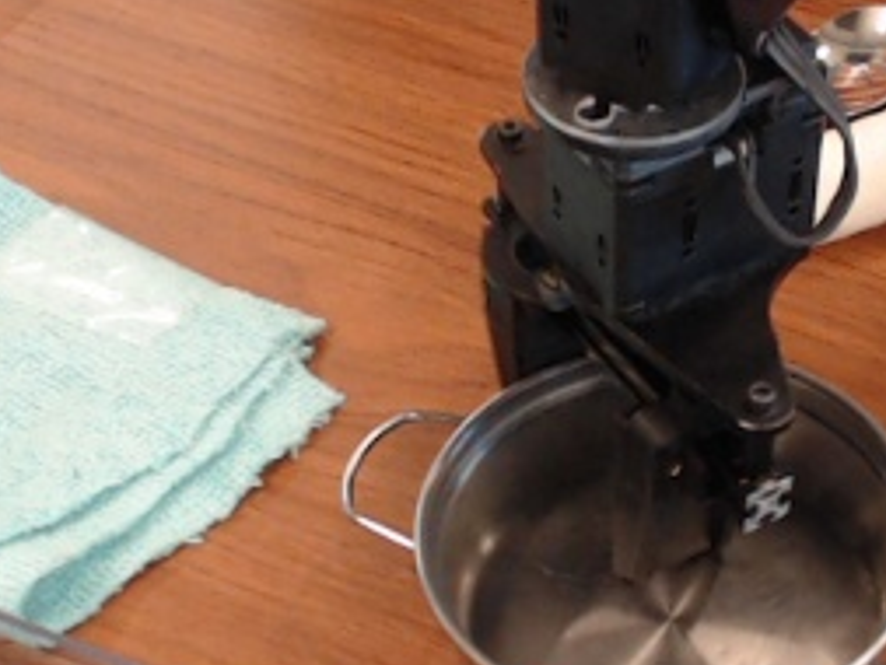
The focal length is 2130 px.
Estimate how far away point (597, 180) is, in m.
0.390
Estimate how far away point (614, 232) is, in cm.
39.2
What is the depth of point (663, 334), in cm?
40.2
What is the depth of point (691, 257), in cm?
40.5
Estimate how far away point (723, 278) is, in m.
0.414
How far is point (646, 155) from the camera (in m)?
0.375
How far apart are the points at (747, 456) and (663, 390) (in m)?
0.027
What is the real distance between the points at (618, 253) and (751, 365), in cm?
3.2
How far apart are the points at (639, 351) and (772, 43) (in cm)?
6.8
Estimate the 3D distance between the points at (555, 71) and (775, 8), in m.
0.041
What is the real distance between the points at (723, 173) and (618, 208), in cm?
2.2
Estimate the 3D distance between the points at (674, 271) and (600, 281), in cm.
1.4
